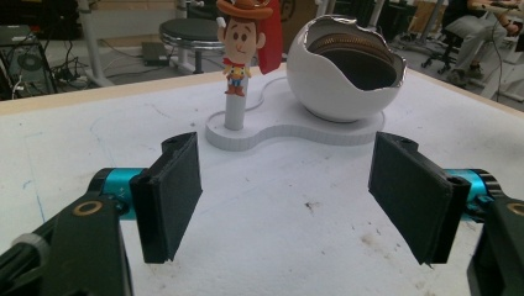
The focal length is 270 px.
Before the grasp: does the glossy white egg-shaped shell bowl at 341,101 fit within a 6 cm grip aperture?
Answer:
no
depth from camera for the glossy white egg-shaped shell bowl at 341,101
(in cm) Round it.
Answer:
Looks like 28 cm.
